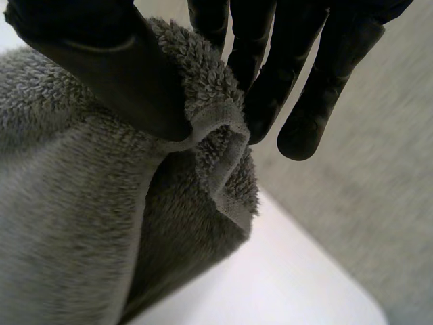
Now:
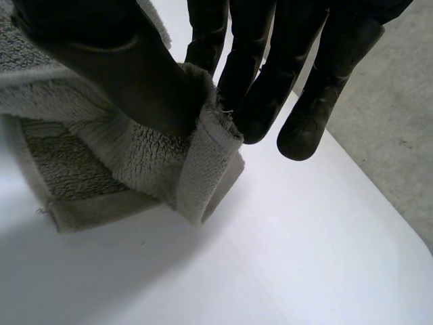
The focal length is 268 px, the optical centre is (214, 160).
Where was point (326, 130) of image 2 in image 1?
[271, 201]
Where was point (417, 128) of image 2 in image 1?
[348, 197]
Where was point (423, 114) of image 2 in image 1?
[350, 184]
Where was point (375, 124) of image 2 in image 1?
[313, 194]
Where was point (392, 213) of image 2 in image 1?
[340, 280]
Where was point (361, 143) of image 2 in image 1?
[304, 211]
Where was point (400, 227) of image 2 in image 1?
[348, 296]
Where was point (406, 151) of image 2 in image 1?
[344, 217]
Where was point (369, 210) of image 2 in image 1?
[310, 287]
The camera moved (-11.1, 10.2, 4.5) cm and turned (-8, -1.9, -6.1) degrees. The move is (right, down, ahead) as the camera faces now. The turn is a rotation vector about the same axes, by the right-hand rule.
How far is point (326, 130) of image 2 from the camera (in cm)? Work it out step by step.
Same point in image 1: (271, 201)
Lens distortion: small
Without the rotation = (271, 201) rotated by (8, 1.9, 6.1) degrees = (277, 170)
Parallax in x = 277 - 326 = -49 px
Pixels from centre = 277 - 214 = 63 px
Depth = (focal length · move right - pixels from centre · move ahead) / parallax = (268 · (-11.1) - 63 · 4.5) / (-49) = (-2974.8 - 283.5) / (-49) = -3258.3 / (-49) = 66.5 cm
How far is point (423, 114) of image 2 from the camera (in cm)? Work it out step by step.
Same point in image 1: (350, 184)
Lens distortion: small
Without the rotation = (350, 184) rotated by (8, 1.9, 6.1) degrees = (359, 162)
Parallax in x = 359 - 423 = -64 px
Pixels from centre = 359 - 214 = 145 px
Depth = (focal length · move right - pixels from centre · move ahead) / parallax = (268 · (-11.1) - 145 · 4.5) / (-64) = (-2974.8 - 652.5) / (-64) = -3627.3 / (-64) = 56.7 cm
